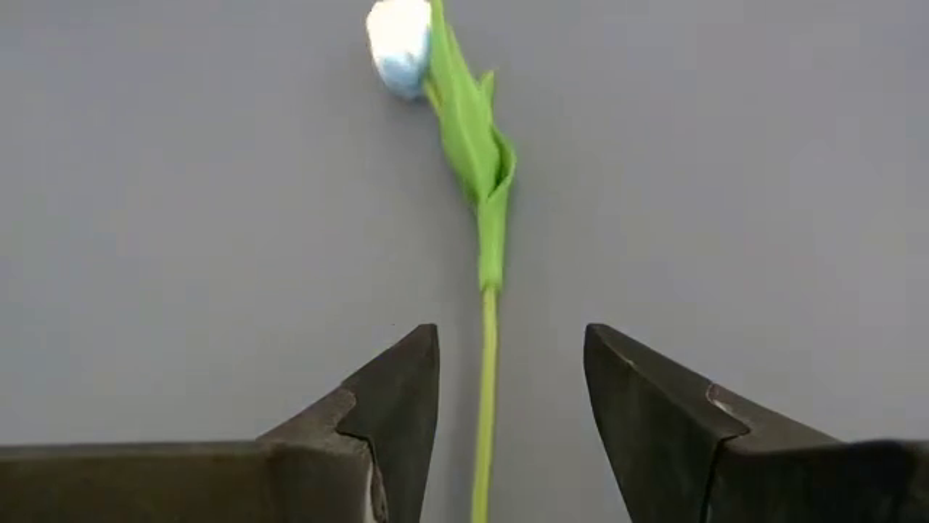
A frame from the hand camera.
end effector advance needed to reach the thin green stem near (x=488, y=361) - 3.5 centimetres.
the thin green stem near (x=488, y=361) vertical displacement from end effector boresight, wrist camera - Down by 2.5 centimetres.
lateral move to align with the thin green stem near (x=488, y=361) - Left by 0.4 centimetres.
